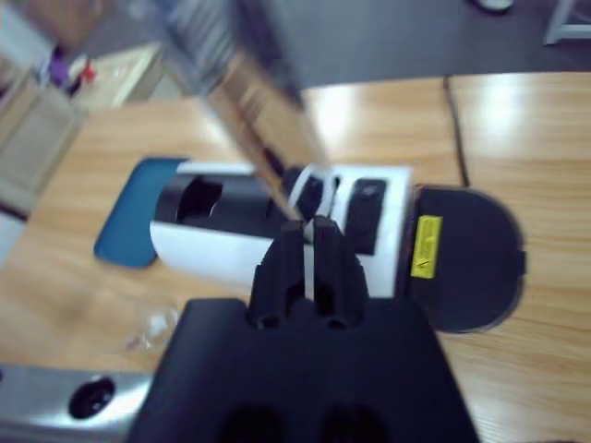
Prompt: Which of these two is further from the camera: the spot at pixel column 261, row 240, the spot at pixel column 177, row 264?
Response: The spot at pixel column 177, row 264.

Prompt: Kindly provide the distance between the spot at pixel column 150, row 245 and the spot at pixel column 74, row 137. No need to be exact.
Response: Somewhere around 0.87 metres.

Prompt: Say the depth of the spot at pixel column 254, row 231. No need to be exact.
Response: It's roughly 0.18 metres from the lens.

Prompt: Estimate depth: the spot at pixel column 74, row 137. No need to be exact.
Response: Maybe 1.01 metres.

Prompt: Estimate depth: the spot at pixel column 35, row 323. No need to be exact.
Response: Depth: 0.52 metres.

